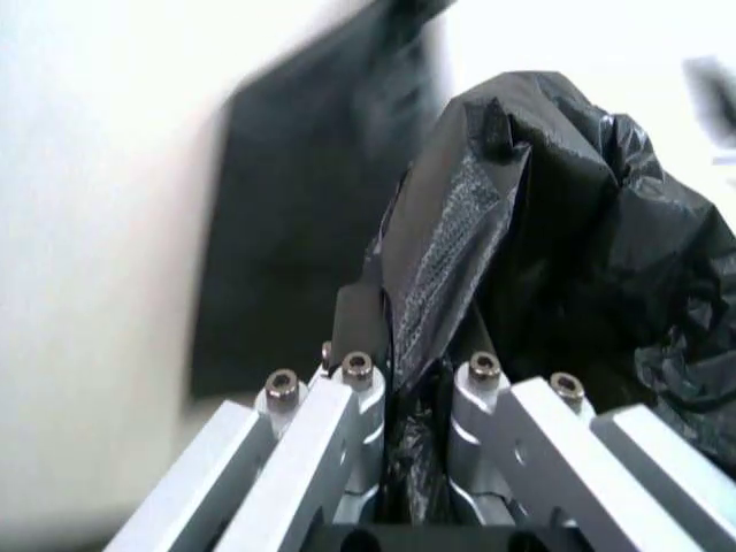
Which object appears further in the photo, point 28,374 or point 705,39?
point 705,39

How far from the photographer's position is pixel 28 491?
375mm

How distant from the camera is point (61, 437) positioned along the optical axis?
1.213 feet

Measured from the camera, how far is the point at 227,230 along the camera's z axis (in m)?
0.36

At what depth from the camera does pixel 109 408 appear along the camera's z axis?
383 millimetres

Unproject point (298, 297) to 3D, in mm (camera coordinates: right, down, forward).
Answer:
(-76, 16, 416)

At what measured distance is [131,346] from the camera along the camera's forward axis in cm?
37.2

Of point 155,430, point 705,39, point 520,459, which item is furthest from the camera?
point 705,39

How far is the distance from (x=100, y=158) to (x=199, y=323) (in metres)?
0.14

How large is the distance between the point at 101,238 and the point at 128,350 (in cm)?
9.2

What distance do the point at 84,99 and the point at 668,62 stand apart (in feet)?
2.72

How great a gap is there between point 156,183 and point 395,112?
0.784 ft

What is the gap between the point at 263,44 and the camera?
0.34 m

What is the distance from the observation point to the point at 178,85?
31.8 cm

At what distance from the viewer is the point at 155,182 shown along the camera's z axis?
333mm

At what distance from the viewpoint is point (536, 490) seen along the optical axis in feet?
0.24

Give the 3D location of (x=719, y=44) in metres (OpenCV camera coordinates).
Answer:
(0.622, -0.309, 0.657)

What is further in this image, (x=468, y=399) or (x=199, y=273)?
(x=199, y=273)

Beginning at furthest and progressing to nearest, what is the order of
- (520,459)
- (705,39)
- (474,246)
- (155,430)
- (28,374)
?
(705,39) → (155,430) → (28,374) → (474,246) → (520,459)

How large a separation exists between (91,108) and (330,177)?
0.680 feet

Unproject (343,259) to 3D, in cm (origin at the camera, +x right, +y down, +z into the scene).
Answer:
(-2.6, -1.6, 42.9)

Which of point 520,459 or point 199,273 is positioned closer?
point 520,459

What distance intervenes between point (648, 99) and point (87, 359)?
85.7cm
